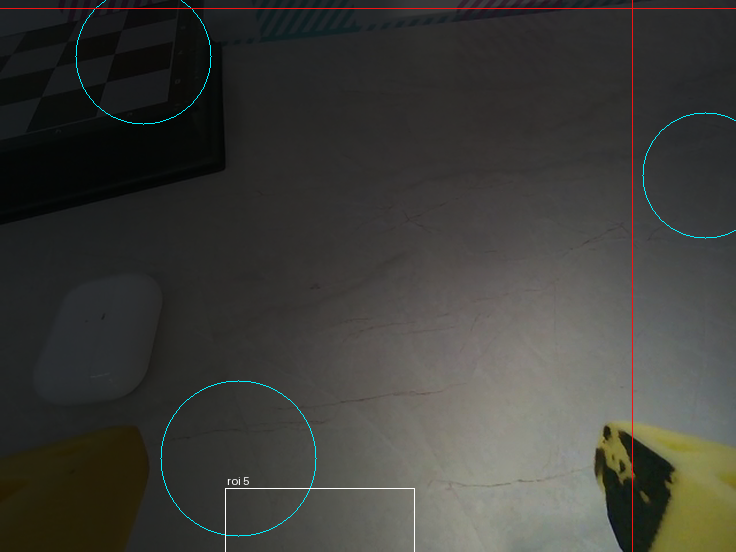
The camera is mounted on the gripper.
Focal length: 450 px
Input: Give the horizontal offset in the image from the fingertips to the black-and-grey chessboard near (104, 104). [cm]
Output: Left by 15.2 cm.
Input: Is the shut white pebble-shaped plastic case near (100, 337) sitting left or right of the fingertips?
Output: Left.
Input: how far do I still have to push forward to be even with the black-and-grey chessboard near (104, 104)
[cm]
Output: Approximately 20.8 cm.
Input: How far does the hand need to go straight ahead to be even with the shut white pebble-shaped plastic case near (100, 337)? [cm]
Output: Approximately 8.2 cm.
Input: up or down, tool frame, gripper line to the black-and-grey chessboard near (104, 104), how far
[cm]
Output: Up by 4.8 cm.
